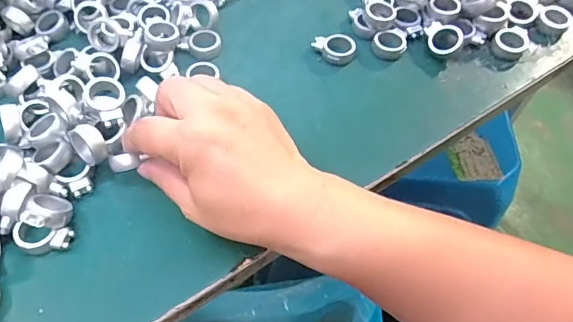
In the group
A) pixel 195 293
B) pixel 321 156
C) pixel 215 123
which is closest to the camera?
pixel 215 123

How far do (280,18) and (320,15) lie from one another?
0.035 metres

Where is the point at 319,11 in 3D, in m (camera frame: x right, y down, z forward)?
(0.029, -0.133, 0.416)

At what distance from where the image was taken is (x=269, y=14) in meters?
0.409

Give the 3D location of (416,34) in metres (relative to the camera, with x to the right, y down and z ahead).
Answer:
(0.106, -0.104, 0.392)

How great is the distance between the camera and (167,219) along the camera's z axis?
11.30 inches

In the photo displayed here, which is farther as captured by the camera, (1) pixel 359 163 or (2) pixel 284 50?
(2) pixel 284 50

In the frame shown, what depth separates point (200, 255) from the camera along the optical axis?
0.908 feet

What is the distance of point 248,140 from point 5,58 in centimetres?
23.2

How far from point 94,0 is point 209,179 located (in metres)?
0.224

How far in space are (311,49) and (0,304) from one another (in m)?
0.281

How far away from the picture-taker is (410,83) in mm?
367

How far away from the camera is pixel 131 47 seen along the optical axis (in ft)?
1.130

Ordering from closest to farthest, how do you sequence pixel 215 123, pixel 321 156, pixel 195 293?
pixel 215 123 < pixel 195 293 < pixel 321 156

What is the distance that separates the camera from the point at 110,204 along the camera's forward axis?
0.291 metres

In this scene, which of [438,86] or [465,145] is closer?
[438,86]

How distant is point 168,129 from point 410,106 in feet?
0.633

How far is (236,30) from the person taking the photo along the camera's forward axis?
392 mm

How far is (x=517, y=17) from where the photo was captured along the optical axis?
41.4 centimetres

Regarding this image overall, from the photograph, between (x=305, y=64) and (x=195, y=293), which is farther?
(x=305, y=64)

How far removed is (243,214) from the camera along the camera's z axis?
0.239 m

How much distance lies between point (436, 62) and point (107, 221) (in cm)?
27.7

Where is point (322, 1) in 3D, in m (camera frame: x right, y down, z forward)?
(0.032, -0.144, 0.424)
